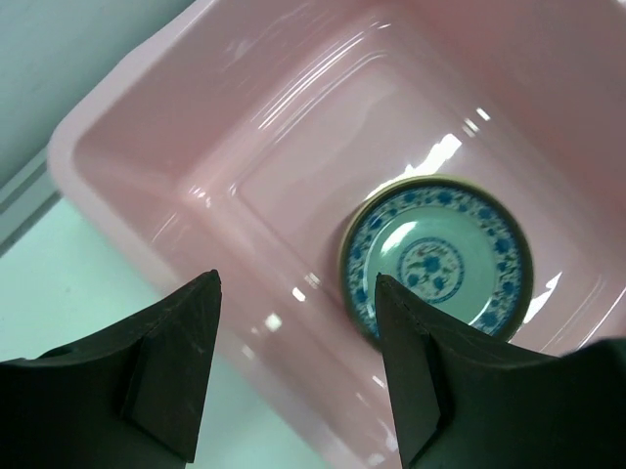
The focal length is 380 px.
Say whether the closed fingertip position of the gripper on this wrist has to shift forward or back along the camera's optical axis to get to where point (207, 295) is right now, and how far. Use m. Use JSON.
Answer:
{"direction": "back", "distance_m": 0.020}

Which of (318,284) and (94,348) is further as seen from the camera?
(318,284)

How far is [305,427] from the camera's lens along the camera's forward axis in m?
0.21

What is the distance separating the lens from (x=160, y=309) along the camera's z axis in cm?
10.4

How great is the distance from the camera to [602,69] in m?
0.25

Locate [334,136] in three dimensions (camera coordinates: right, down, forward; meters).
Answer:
(0.016, -0.091, 0.354)

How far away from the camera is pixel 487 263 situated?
30.8 centimetres

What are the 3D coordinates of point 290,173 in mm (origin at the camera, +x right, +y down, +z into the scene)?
(-25, -57, 354)

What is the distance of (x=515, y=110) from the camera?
327 mm

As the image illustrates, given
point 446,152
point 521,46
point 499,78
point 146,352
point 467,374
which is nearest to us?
point 467,374

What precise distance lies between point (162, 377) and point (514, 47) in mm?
320

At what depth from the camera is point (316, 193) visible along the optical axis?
0.35 m

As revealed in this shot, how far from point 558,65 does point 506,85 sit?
48 millimetres

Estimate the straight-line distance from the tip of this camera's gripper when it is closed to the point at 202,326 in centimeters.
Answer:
4.1

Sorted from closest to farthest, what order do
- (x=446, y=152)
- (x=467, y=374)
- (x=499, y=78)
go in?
(x=467, y=374), (x=499, y=78), (x=446, y=152)

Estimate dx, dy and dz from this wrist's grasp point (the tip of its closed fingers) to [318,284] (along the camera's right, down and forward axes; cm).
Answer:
(0.8, 2.7, 20.2)

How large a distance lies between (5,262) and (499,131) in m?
0.48

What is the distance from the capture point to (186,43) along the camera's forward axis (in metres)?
0.22

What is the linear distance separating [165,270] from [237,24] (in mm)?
159

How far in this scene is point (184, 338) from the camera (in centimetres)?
10.6

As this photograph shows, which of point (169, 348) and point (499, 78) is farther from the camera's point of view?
point (499, 78)

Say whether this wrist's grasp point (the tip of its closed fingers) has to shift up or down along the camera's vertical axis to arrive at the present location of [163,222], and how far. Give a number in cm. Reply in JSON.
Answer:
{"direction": "up", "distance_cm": 2.7}

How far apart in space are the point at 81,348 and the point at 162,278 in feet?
0.47

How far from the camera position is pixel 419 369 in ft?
0.29

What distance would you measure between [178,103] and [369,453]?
25.7cm

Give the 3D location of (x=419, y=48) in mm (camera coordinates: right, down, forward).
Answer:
(93, -170, 345)
